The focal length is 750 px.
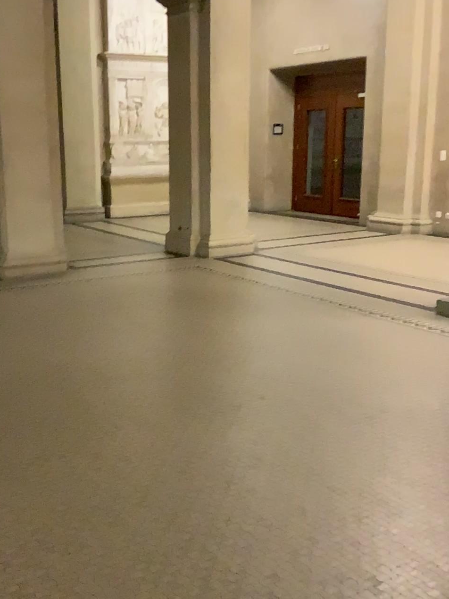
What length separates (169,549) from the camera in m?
2.76

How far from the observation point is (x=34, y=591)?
8.18ft

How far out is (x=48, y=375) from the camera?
183 inches

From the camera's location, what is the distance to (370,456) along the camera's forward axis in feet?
11.7

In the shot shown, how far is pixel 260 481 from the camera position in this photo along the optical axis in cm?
330

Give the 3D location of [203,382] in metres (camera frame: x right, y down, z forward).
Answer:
(-0.12, 0.51, 4.56)

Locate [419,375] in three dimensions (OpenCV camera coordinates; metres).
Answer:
(1.21, 0.47, 4.73)

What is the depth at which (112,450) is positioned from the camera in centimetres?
359

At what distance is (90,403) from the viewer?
13.8 feet

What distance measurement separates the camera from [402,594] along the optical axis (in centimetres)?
251

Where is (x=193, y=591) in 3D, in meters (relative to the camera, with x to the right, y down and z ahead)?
(-0.10, 0.97, 2.51)

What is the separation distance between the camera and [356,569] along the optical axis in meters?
2.65
